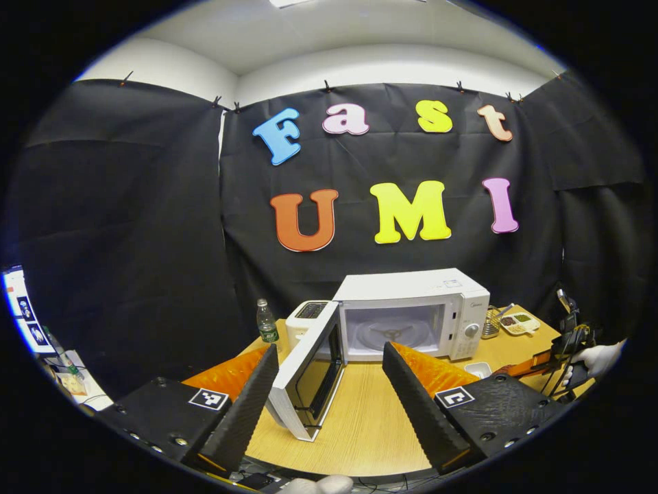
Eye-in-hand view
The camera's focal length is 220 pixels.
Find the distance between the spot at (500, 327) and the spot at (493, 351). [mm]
165 mm.

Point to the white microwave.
(412, 312)

